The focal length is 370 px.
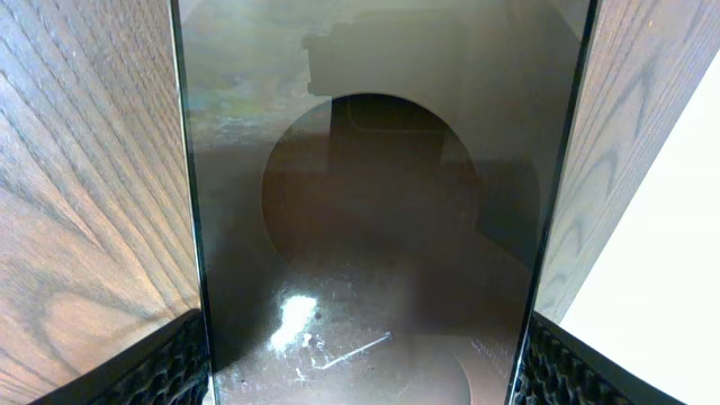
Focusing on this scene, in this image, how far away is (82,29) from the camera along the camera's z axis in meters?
0.14

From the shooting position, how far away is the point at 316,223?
0.08 meters

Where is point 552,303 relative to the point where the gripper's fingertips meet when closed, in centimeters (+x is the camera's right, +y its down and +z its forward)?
(33.6, 14.3, 54.4)

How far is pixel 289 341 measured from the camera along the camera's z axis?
0.09 metres

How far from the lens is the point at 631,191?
476 millimetres

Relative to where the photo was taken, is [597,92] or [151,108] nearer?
[151,108]

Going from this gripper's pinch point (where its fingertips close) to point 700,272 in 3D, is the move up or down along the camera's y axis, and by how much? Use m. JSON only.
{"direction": "down", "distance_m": 0.054}

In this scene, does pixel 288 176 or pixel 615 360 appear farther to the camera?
pixel 615 360

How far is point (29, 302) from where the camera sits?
0.21 metres

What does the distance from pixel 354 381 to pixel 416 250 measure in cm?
4.0

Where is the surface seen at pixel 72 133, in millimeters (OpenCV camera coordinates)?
(-130, -31, 161)

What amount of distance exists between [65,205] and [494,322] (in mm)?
204

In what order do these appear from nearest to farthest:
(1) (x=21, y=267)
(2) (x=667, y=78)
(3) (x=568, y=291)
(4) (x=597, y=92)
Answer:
(1) (x=21, y=267) < (4) (x=597, y=92) < (2) (x=667, y=78) < (3) (x=568, y=291)

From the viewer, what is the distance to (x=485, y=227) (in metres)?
0.08

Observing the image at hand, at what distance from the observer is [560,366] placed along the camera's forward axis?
3.03 inches

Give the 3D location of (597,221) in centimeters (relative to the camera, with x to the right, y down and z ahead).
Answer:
(31.7, 2.5, 48.8)

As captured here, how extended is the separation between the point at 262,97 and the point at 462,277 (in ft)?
0.20

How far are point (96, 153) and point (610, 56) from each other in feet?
1.15

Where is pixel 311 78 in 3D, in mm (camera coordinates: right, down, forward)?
(-11, -26, 75)

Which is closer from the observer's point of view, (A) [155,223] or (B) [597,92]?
(A) [155,223]

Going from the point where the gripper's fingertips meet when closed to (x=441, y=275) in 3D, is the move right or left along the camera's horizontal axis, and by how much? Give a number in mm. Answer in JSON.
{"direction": "right", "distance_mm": 19}

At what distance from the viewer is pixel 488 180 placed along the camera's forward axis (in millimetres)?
78

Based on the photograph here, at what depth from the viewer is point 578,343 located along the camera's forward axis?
7.4 centimetres

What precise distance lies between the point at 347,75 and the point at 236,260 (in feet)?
0.16

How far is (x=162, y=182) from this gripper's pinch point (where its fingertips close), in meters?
0.15

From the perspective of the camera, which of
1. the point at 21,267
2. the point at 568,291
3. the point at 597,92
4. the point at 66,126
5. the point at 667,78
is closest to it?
the point at 66,126
